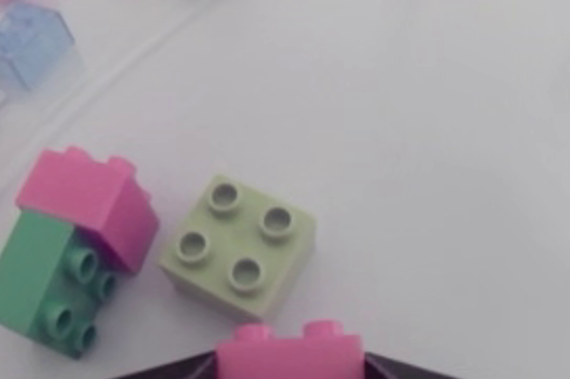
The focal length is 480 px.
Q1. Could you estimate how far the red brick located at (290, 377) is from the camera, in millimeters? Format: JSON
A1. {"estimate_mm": 95}

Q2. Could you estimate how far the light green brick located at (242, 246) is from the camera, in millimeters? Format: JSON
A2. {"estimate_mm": 123}

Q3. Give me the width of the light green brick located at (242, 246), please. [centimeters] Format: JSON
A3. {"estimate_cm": 3.3}

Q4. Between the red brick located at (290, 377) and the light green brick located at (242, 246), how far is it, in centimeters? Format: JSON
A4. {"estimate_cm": 4.1}

